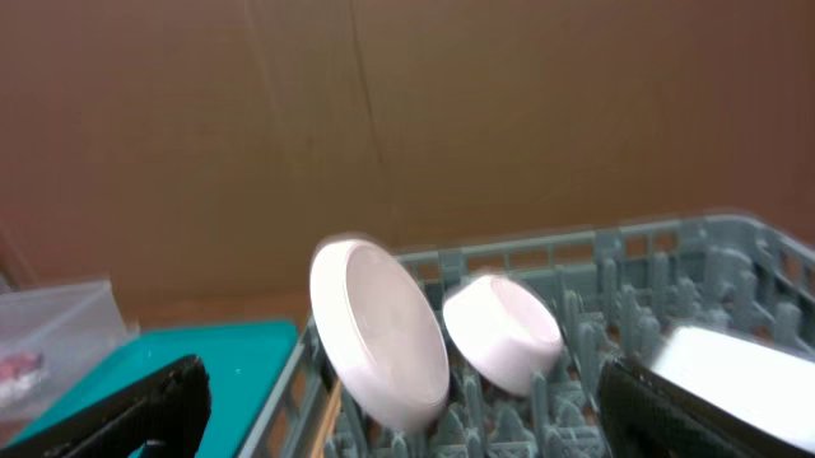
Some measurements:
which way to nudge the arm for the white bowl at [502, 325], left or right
right
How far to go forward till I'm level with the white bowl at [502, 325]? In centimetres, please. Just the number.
21.7
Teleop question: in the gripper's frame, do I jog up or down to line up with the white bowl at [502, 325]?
down
